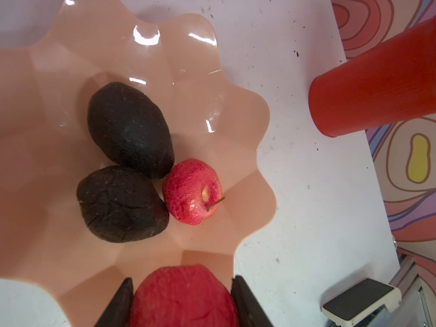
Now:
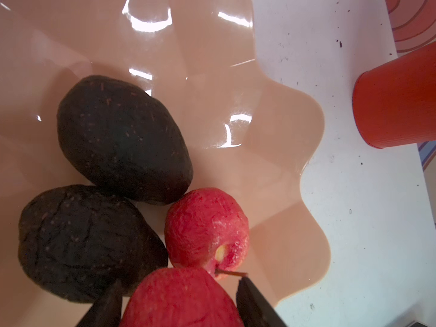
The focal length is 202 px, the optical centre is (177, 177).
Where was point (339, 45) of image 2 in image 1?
[296, 54]
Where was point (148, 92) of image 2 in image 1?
[146, 94]
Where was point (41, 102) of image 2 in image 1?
[75, 102]
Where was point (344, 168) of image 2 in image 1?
[302, 152]
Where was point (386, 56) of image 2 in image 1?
[337, 63]
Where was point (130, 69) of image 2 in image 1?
[131, 78]
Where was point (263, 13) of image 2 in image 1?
[232, 32]
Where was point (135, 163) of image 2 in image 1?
[141, 139]
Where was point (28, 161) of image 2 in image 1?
[66, 141]
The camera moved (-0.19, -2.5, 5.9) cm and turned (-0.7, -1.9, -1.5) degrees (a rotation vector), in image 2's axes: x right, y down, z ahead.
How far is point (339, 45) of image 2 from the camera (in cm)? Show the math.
Match in image 1: (296, 54)
Lens distortion: small, but non-square pixels can throw off triangulation
Estimated depth ≈ 27.0 cm
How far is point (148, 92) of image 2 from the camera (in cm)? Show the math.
Match in image 1: (146, 94)
Lens distortion: small, but non-square pixels can throw off triangulation
Estimated depth ≈ 15.1 cm
